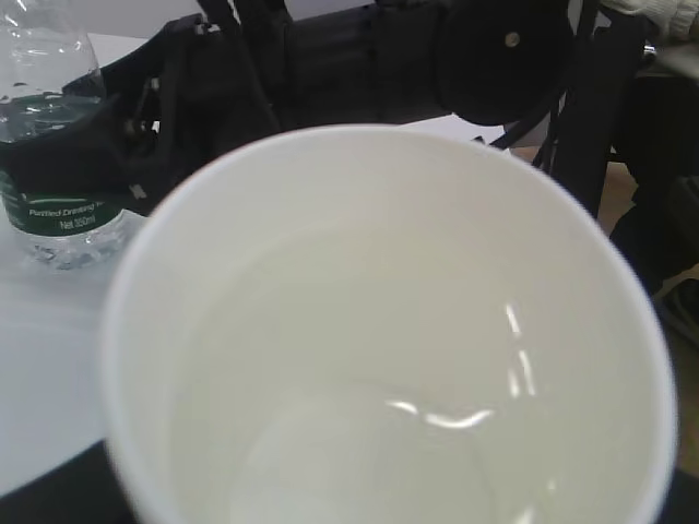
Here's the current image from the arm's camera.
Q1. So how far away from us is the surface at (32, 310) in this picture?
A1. Looks like 11.6 inches.

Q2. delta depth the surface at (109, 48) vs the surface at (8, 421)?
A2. That's about 13.9 inches.

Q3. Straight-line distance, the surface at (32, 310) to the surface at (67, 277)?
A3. That's roughly 1.1 inches.

